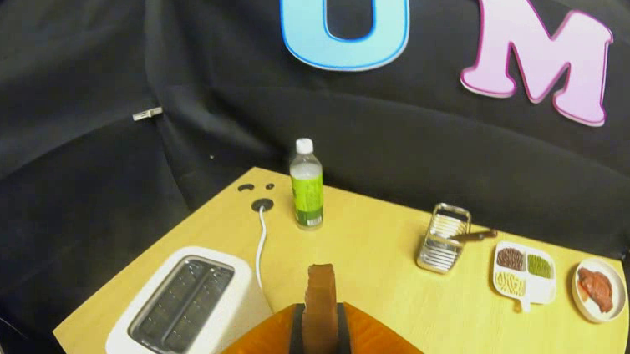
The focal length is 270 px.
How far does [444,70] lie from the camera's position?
1.614ft

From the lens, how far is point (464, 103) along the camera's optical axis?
510mm

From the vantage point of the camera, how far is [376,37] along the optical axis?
1.677 feet

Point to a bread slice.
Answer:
(322,321)

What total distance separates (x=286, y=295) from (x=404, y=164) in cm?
44.4

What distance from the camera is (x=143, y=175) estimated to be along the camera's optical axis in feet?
2.726

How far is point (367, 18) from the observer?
1.620 ft

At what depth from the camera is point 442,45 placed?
46.3 centimetres

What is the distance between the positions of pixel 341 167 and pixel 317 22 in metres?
0.438

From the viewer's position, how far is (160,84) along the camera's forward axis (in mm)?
799

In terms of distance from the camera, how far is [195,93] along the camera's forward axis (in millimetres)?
819

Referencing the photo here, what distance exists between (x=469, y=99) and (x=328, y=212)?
1.445ft

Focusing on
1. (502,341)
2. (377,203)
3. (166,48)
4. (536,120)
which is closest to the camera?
(502,341)

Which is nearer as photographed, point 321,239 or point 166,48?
point 321,239

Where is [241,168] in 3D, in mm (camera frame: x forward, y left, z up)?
(923, 252, 37)

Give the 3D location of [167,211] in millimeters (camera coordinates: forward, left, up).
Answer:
(938, 568, -141)

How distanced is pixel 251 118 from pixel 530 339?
0.920 metres

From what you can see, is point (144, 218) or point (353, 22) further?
point (144, 218)
